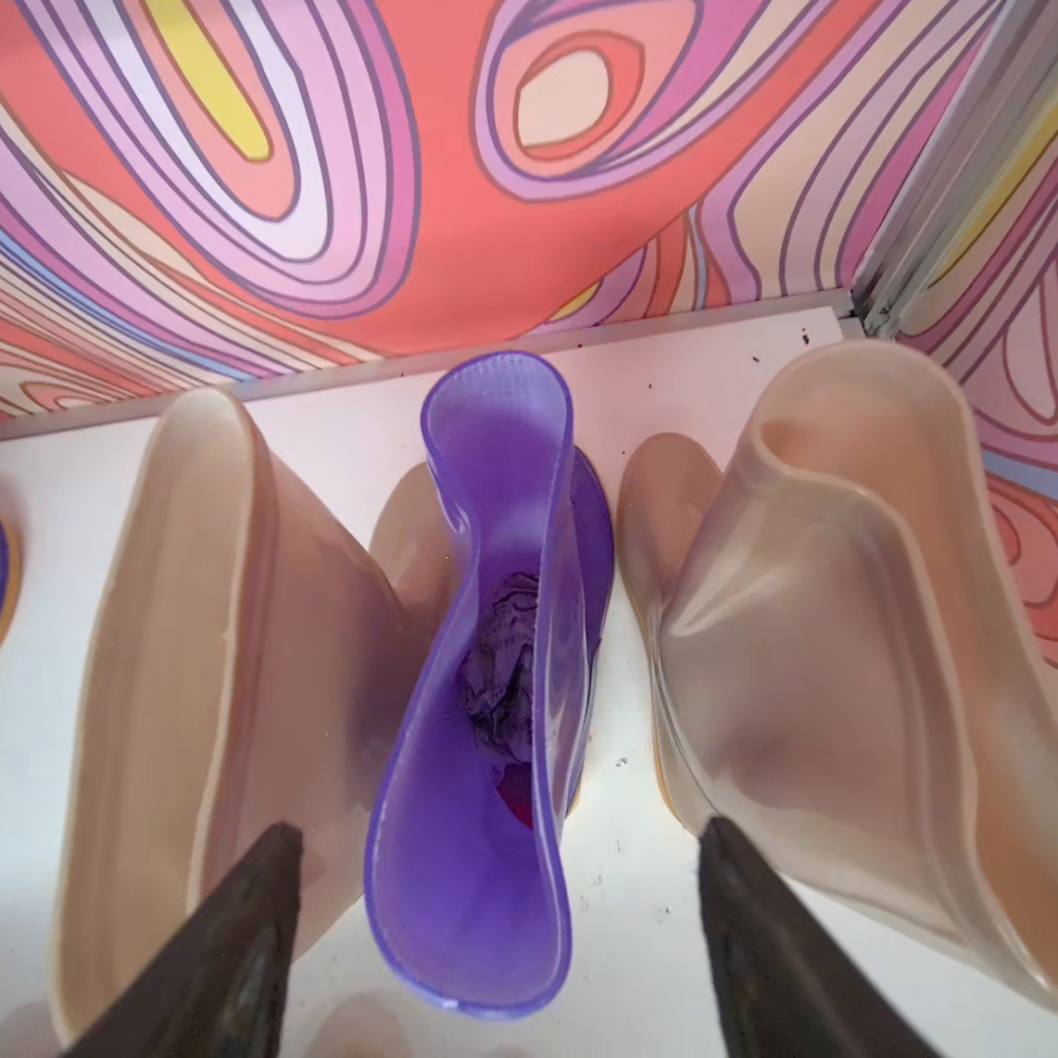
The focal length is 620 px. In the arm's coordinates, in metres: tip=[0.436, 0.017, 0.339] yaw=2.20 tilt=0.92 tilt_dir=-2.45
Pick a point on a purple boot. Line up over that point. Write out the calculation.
Purple boot: pixel (487, 944)
Where the gripper would land: (527, 846)
Offset right in the picture ≈ -0.010 m
Offset up in the picture ≈ -0.021 m
Picture right, in the arm's axes = (cos(yaw), sin(yaw)) = (cos(2.20), sin(2.20)) = (-0.589, 0.808)
Picture up, in the arm's axes = (-sin(yaw), cos(yaw)) = (-0.808, -0.589)
Move = offset right · picture right + offset up · picture up = -0.010 · (-0.589, 0.808) + (-0.021) · (-0.808, -0.589) = (0.023, 0.004) m
Goal = tip + move = (0.436, 0.017) + (0.023, 0.004) = (0.459, 0.021) m
Length of the move = √(0.023² + 0.004²) = 0.023 m
Already lined up (within 0.02 m)? 0.023 ≥ 0.02, so no
